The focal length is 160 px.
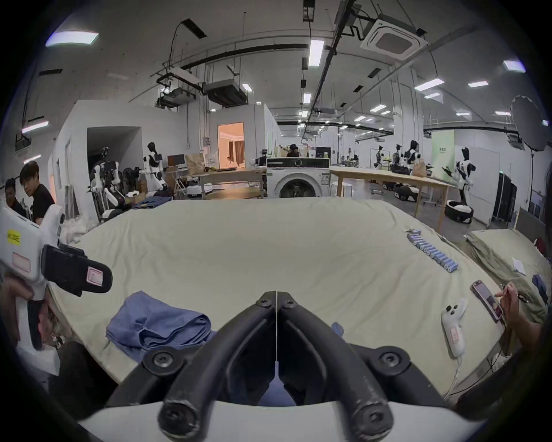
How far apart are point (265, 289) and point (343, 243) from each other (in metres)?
0.311

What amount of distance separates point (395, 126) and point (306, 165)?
622.6 cm

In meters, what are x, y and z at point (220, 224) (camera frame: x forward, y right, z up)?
(0.691, -0.243, -0.014)

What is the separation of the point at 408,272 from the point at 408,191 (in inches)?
157.53

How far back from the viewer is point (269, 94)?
6757 millimetres

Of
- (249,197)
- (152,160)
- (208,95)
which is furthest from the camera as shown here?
(208,95)

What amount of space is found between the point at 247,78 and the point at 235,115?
102.02 inches

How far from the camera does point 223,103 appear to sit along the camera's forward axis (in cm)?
486.7

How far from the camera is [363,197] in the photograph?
12.120 feet

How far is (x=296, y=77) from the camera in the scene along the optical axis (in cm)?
592.7

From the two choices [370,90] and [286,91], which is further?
[286,91]

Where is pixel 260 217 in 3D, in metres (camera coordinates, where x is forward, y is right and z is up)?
(0.760, -0.072, 0.018)

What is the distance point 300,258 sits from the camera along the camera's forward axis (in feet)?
1.458

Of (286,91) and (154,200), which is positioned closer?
(154,200)

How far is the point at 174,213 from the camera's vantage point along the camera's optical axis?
85.3 cm

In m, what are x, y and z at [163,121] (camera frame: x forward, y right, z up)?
(4.018, -3.833, 3.405)

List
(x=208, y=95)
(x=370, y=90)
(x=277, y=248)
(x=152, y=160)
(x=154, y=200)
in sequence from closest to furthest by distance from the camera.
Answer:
(x=277, y=248)
(x=154, y=200)
(x=152, y=160)
(x=208, y=95)
(x=370, y=90)

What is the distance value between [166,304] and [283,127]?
8.331m

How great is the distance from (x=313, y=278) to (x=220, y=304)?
0.217 metres

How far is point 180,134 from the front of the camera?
490.6 centimetres

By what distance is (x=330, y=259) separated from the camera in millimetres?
435

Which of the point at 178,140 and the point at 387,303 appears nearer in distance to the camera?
the point at 387,303

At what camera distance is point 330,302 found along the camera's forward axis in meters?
0.295
